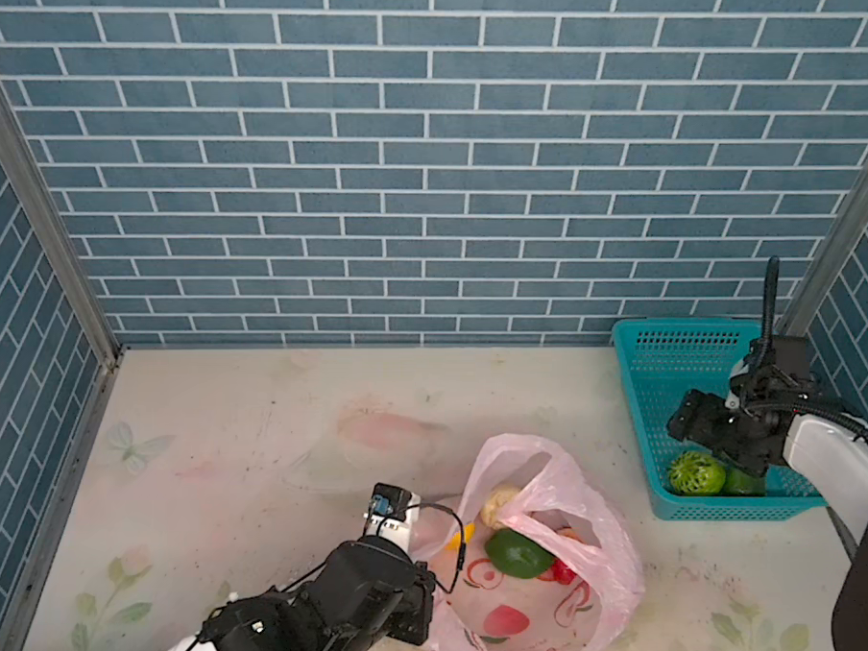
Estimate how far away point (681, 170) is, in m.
1.015
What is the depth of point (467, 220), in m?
1.076
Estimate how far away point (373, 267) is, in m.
1.153
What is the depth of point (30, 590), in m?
0.999
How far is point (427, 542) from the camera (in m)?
0.726
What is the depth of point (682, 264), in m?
1.144
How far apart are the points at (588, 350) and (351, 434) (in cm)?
46.1
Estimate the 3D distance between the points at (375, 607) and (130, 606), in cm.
52.3
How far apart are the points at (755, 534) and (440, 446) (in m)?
0.475
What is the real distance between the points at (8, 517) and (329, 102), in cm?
71.7
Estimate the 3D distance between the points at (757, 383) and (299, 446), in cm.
66.0
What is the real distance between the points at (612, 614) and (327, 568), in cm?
35.5
